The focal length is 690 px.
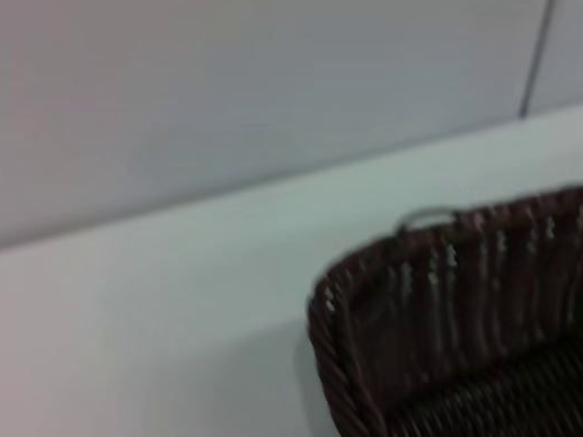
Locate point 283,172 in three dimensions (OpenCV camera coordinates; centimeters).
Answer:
(-0.7, -3.8, 56.8)

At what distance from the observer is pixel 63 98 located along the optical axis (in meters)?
0.46

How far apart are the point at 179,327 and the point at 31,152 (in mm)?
160

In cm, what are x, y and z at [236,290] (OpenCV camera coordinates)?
(-4.1, 5.3, 50.4)

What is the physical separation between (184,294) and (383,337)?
16.0cm

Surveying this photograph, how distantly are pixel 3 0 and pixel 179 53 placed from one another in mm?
108

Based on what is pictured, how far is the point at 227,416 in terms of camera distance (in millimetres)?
436

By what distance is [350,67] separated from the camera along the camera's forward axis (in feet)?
1.66

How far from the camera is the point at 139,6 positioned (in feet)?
1.40

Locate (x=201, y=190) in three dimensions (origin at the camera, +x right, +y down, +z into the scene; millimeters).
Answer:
(-73, -22, 558)

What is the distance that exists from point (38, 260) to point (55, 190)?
6.1 centimetres

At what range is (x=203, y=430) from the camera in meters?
0.43

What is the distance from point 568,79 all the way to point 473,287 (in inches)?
9.58

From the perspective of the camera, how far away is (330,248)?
0.52 meters

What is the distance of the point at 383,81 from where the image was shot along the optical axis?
1.720 feet

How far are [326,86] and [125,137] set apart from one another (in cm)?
15.1

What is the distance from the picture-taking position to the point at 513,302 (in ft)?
1.48

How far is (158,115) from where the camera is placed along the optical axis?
1.613 feet
